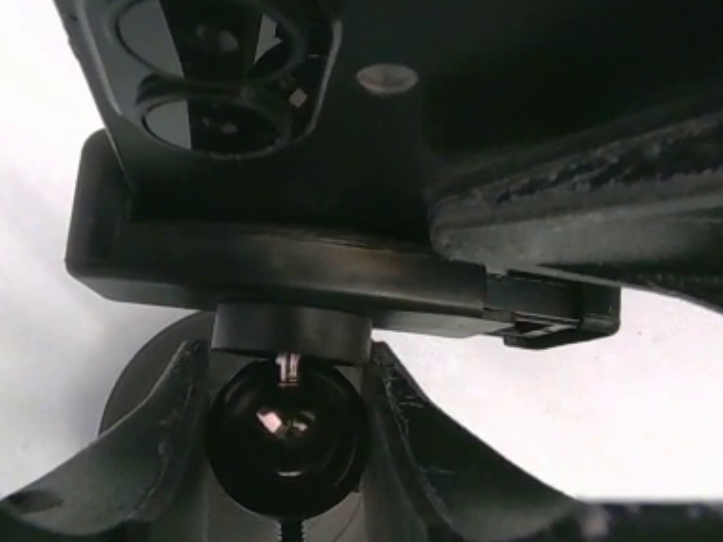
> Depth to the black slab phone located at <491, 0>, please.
Close to 6.1 centimetres.
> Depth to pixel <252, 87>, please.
Close to 7.2 centimetres.
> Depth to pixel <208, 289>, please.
Close to 11.5 centimetres.
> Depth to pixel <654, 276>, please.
Close to 8.9 centimetres.
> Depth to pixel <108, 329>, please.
Close to 28.4 centimetres.
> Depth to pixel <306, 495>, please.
Close to 12.0 centimetres.
